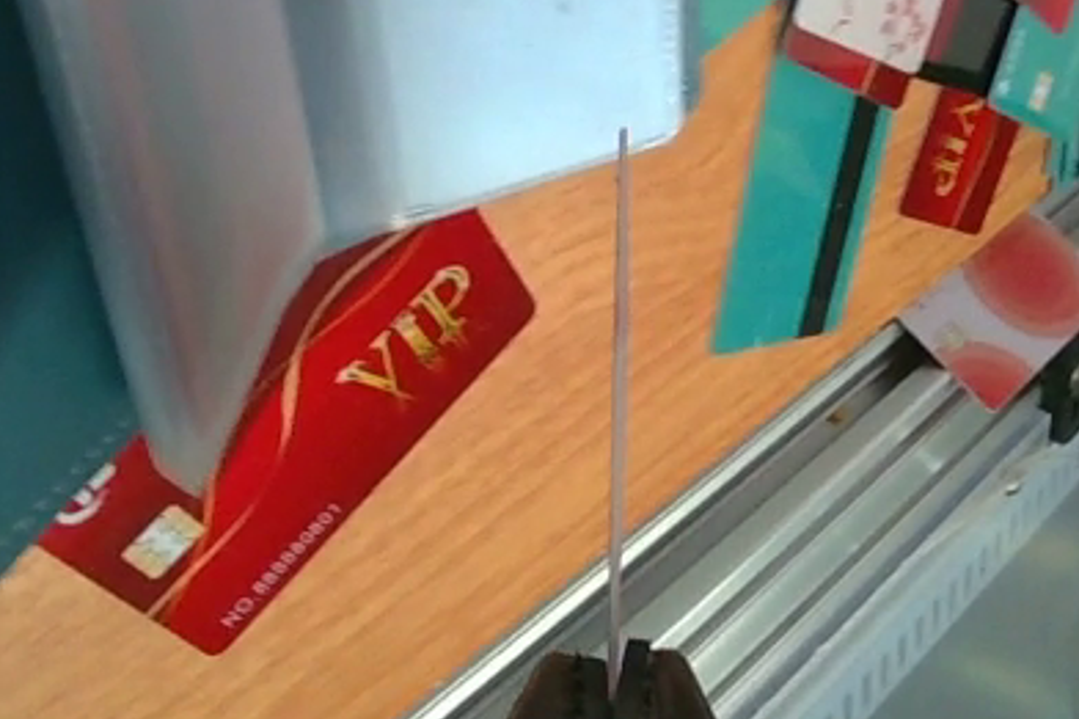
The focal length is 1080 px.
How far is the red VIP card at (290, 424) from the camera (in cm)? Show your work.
True size ≈ 8.4 cm
Edge pixels: (125, 601), (480, 221)
Size in pixels = √((480 − 125)² + (601 − 221)²) = 520 px
Depth = focal length × true size / size in pixels = 1080 × 8.4 / 520 = 17.4 cm
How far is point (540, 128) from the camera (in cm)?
17.0
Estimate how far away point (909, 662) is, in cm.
40.4
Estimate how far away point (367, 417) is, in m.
0.19
